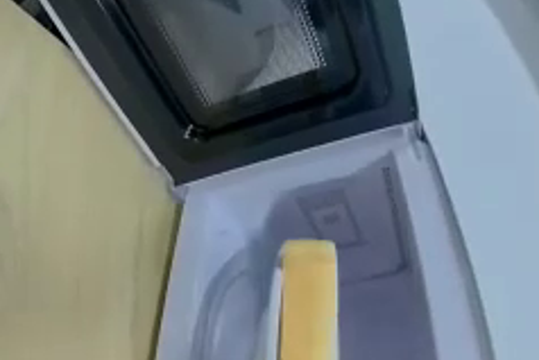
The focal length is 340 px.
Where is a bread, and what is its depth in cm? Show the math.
Position in the image: (309, 295)
Edge pixels: (279, 310), (338, 310)
Size in the image = 338 − 279 = 59 px
Physical size ≈ 2.2 cm
Depth = focal length × physical size ÷ size in the image = 340 × 2.2 ÷ 59 = 12.7 cm
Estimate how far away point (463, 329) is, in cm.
18.3
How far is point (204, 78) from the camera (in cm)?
27.5
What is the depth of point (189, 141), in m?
0.307
